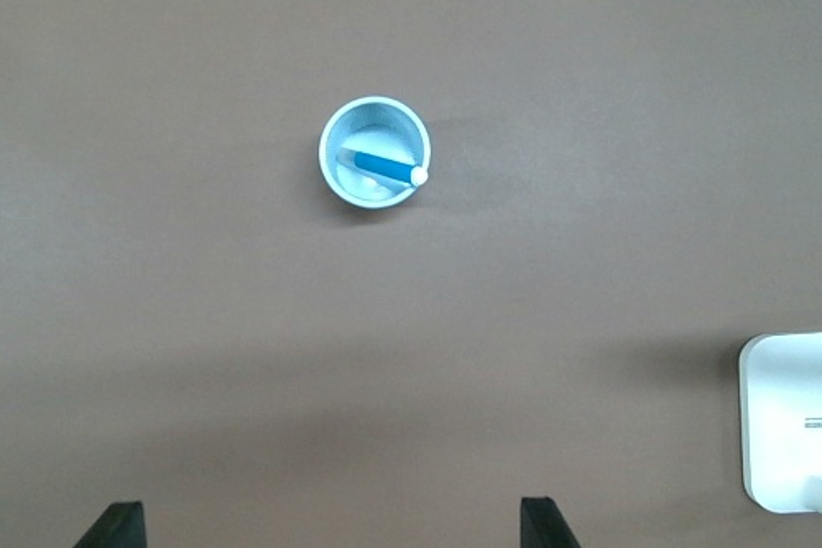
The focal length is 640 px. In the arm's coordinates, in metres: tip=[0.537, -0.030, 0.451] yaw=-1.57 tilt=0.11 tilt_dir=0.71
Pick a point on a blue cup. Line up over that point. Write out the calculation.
Blue cup: pixel (334, 145)
Going straight down, the gripper lands at: (394, 326)
Error right in the picture: about -0.049 m
Error up in the picture: about 0.166 m
Picture right, in the arm's axes = (cos(yaw), sin(yaw)) = (cos(-1.57), sin(-1.57)) = (0.001, -1.000)
Picture up, in the arm's axes = (-sin(yaw), cos(yaw)) = (1.000, 0.001)
Move = error right * picture right + error up * picture up = -0.049 * (0.001, -1.000) + 0.166 * (1.000, 0.001) = (0.166, 0.049) m
Goal = tip + move = (0.537, -0.030) + (0.166, 0.049) = (0.703, 0.019) m
Distance to move = sqrt(0.166^2 + 0.049^2) = 0.173 m
Already lined up (within 0.02 m)? 0.173 >= 0.02, so no
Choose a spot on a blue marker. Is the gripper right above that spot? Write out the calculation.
Blue marker: pixel (383, 168)
Going straight down, the gripper lands at: (394, 326)
Error right in the picture: about -0.004 m
Error up in the picture: about 0.141 m
Picture right, in the arm's axes = (cos(yaw), sin(yaw)) = (cos(-1.57), sin(-1.57)) = (0.001, -1.000)
Picture up, in the arm's axes = (-sin(yaw), cos(yaw)) = (1.000, 0.001)
Move = error right * picture right + error up * picture up = -0.004 * (0.001, -1.000) + 0.141 * (1.000, 0.001) = (0.141, 0.004) m
Goal = tip + move = (0.537, -0.030) + (0.141, 0.004) = (0.678, -0.026) m
Distance to move = sqrt(0.141^2 + 0.004^2) = 0.141 m
Lined up (within 0.02 m)? 0.141 >= 0.02, so no
